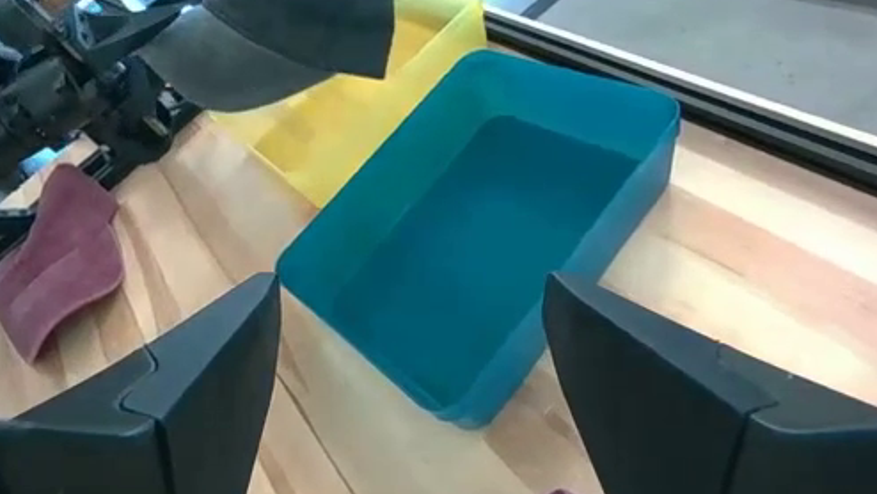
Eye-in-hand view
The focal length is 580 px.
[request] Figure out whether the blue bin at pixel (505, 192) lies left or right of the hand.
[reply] right
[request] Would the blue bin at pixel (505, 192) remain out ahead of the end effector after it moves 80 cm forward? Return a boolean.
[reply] false
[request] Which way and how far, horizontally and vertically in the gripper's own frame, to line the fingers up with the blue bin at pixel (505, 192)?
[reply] right by 9.7 cm and down by 9.7 cm
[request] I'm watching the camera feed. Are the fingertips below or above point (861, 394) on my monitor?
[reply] above
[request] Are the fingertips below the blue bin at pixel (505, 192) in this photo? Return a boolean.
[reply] true
